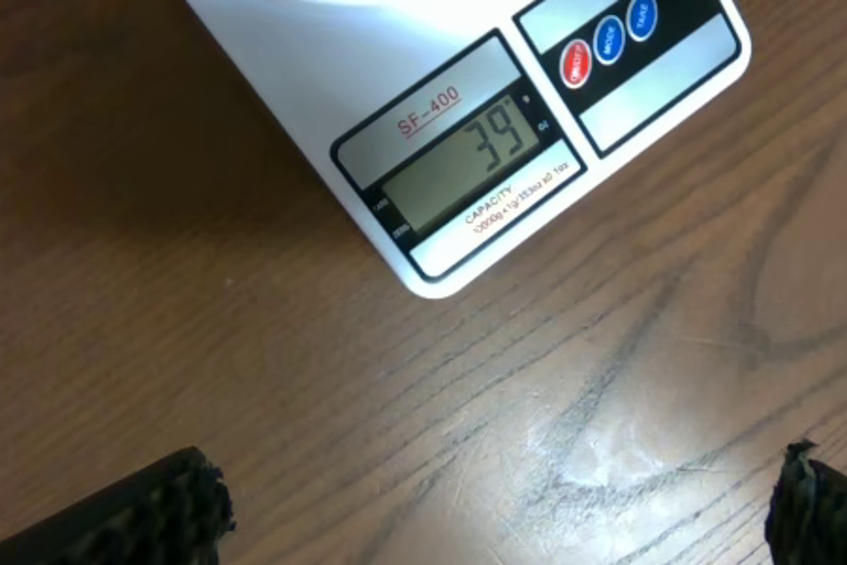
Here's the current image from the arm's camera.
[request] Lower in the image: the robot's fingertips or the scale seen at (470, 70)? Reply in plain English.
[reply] The robot's fingertips are lower in the image.
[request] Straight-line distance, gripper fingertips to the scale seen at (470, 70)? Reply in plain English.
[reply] Distance is 5.6 in.
